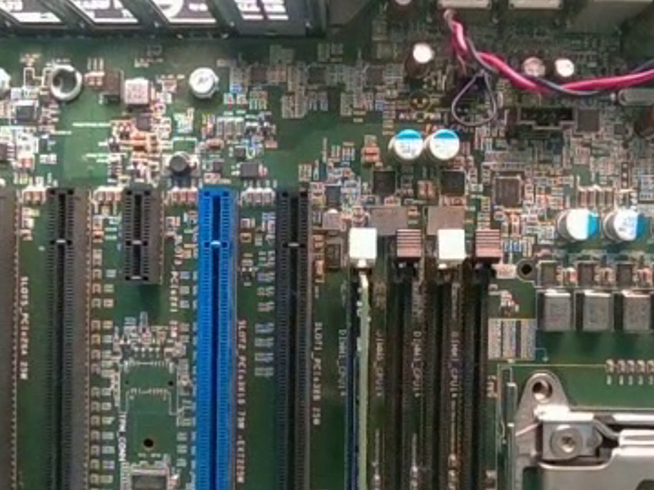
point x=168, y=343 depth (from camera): 0.199 meters
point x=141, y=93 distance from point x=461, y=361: 0.114 meters
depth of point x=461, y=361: 0.195 meters
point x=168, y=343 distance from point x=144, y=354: 0.007 meters
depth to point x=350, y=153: 0.197 meters
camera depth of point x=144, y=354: 0.199 meters
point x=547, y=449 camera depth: 0.191 meters
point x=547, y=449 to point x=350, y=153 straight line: 0.095 meters
